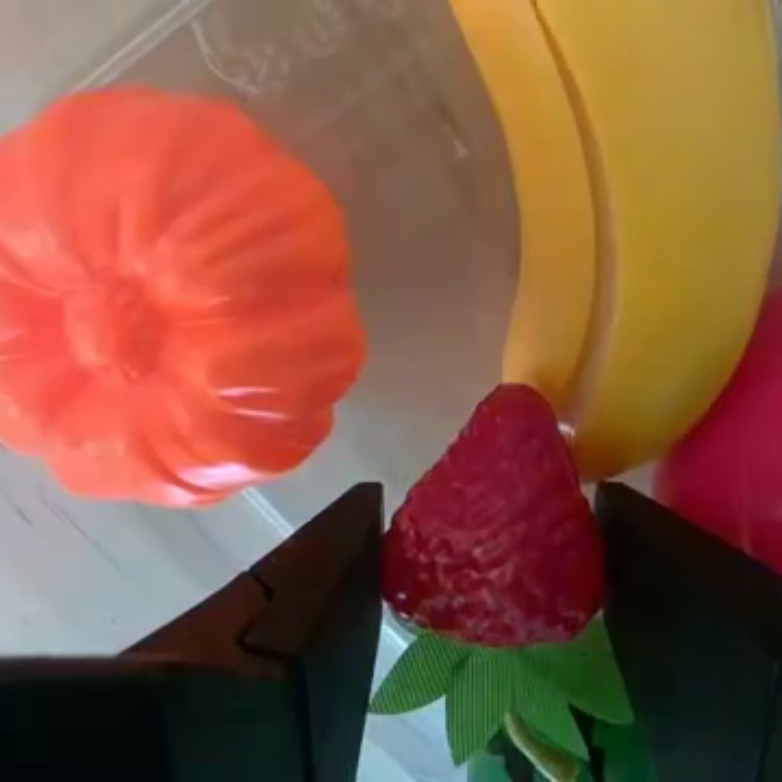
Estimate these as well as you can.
<question>Which of the yellow banana near (650, 196) or the red strawberry near (494, 541) has the larger y coordinate if y increases downward in the image?
A) the yellow banana
B) the red strawberry</question>
<answer>B</answer>
<question>Suppose a fan blew on the yellow banana near (650, 196) from the side that faces away from the centre of the picture. Which way would it get pushed, left or right?
A) right
B) left</question>
<answer>B</answer>
<question>Panning which way, left or right, would be a mistake if you want the orange ribbed fruit near (140, 294) centred in the shot?
A) right
B) left</question>
<answer>A</answer>
<question>Trimming the image from the bottom edge upward, which of the orange ribbed fruit near (140, 294) or the red strawberry near (494, 541) stays visible longer?
A) the red strawberry
B) the orange ribbed fruit</question>
<answer>B</answer>
<question>Which side of the orange ribbed fruit near (140, 294), left or right as the camera sees it, would you poke so that it slides farther from the yellow banana near (650, 196)?
A) left
B) right</question>
<answer>B</answer>
